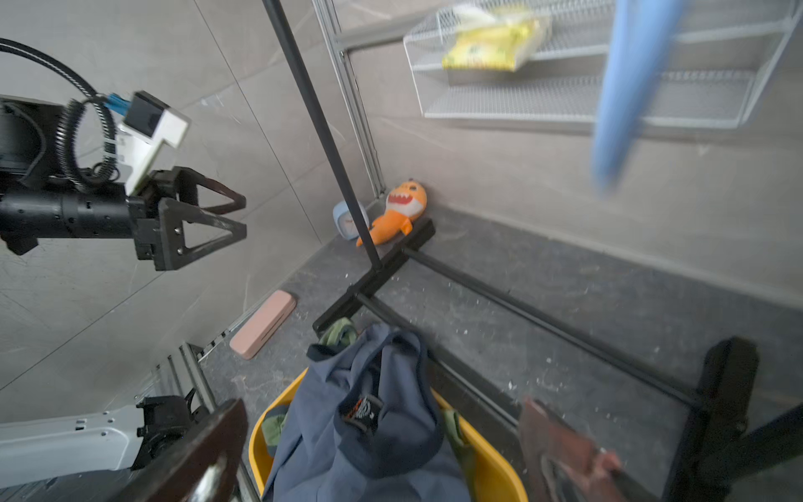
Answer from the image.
How far ahead, along the approach direction, is the yellow bin at pixel (497,483) from the gripper fingers?
(a) 5.0 inches
(b) 0.8 inches
(c) 2.8 inches
(d) 1.5 inches

(a) 5.0 inches

How far is the yellow bin at pixel (497,483) laterally from where the fingertips are?
(a) left by 5.3 inches
(b) right by 5.3 inches

(b) right by 5.3 inches

Camera frame question: should the TCP go up or down to point at the yellow bin at pixel (497,483)?
(a) up
(b) down

(b) down

